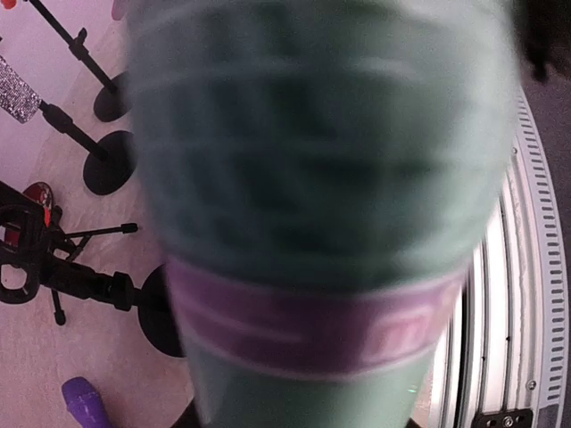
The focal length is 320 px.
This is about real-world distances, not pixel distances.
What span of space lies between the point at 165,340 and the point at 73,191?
12.19 inches

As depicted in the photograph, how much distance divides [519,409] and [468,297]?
5.62 inches

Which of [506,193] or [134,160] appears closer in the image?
[506,193]

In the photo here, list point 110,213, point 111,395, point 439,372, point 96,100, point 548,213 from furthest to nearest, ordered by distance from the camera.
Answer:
point 96,100 → point 110,213 → point 111,395 → point 548,213 → point 439,372

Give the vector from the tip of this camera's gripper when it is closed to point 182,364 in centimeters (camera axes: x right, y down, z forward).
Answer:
(-11.6, 11.6, 21.6)

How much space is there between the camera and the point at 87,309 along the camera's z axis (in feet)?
1.17

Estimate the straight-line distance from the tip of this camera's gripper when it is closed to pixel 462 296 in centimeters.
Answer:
26.0

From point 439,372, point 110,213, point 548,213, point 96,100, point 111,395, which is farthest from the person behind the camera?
point 96,100

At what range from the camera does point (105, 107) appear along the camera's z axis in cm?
47.8

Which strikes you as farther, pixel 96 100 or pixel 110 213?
pixel 96 100

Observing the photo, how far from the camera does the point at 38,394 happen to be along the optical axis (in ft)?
1.06

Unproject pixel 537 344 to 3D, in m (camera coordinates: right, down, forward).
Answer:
(0.265, 0.137, 0.238)

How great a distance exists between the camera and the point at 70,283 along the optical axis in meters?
0.17

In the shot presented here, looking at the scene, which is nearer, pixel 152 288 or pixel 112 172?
pixel 152 288

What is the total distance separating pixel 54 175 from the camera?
470 mm

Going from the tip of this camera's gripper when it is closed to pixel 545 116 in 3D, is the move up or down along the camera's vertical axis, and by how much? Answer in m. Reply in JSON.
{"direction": "up", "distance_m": 0.188}

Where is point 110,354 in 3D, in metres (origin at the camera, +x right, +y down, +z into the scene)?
(-0.223, 0.177, 0.329)

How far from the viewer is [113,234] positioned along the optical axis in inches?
15.37

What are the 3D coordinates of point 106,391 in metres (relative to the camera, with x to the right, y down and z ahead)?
(-0.228, 0.225, 0.311)

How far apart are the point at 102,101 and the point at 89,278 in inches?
17.17

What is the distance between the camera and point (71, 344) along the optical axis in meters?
0.34

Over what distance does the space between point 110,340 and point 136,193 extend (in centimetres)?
20.2

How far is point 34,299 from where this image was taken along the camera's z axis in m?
0.38

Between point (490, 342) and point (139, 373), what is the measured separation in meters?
0.39

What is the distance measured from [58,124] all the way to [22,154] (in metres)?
0.27

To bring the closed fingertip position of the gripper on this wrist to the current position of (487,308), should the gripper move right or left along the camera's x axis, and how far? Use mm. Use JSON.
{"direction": "right", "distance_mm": 204}

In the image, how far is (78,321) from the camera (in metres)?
0.35
